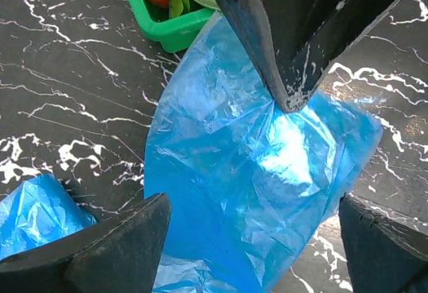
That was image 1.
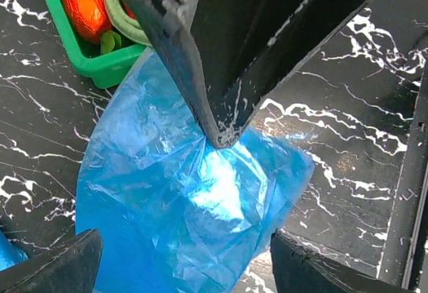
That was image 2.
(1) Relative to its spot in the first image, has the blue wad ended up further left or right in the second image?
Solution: left
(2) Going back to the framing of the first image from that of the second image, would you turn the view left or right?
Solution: left
